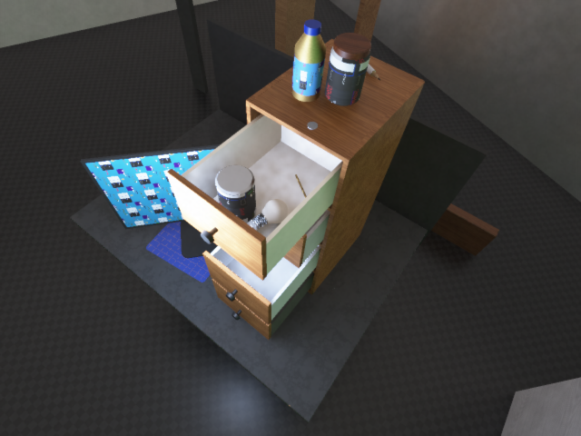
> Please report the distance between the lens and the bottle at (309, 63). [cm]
64 centimetres.
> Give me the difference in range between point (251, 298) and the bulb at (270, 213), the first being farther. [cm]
17 centimetres.
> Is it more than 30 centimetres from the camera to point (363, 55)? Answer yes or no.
Yes.
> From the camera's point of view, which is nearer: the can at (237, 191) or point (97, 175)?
The can at (237, 191).
